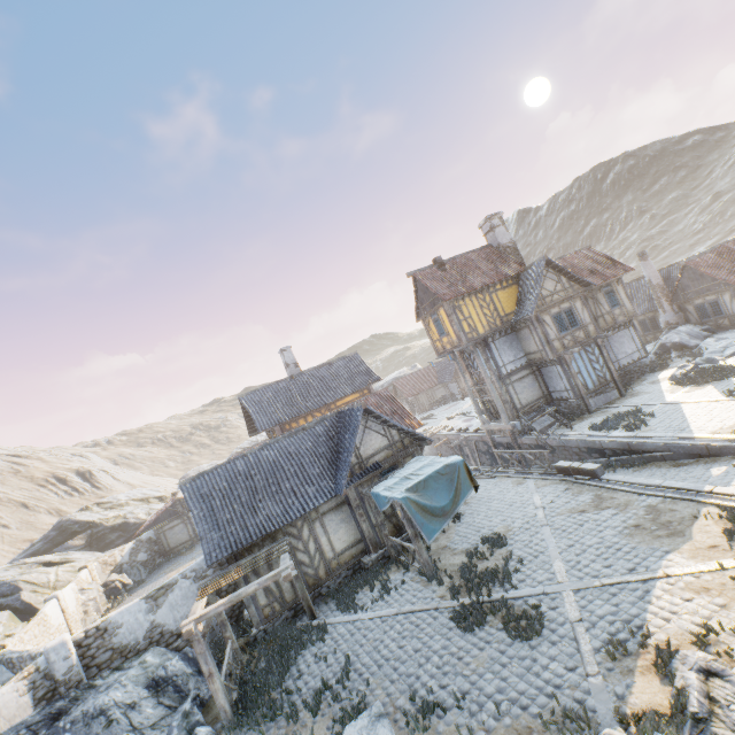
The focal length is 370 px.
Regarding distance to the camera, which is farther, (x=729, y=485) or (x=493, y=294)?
(x=493, y=294)

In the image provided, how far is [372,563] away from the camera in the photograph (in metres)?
15.1

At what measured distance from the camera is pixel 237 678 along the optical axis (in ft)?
38.2

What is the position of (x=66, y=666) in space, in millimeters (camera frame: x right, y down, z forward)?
(-10222, 10144, 12461)

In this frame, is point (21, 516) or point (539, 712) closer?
point (539, 712)

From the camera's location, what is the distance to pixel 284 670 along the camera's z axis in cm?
1138

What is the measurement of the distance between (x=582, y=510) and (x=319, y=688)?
10009 millimetres

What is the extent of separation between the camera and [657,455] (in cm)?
1555

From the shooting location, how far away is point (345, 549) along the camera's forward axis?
15.4 m

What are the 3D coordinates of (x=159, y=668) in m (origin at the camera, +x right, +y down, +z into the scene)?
(-6.71, 9.70, 11.83)

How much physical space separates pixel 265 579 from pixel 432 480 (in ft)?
20.9

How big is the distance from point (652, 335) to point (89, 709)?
42833 mm

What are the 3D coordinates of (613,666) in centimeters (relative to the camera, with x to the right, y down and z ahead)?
(489, 594, 729)

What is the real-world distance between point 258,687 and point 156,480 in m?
78.4

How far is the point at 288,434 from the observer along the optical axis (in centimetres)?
1753

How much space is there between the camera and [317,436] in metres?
17.6

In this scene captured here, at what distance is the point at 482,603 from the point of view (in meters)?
10.5

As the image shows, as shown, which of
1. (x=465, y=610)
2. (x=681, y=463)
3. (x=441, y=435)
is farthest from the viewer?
(x=441, y=435)

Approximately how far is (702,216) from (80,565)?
11077cm

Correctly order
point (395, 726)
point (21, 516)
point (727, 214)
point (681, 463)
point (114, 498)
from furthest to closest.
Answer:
1. point (727, 214)
2. point (21, 516)
3. point (114, 498)
4. point (681, 463)
5. point (395, 726)

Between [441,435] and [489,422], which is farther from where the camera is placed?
[441,435]

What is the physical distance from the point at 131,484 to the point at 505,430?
237ft

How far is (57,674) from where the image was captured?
1230 centimetres
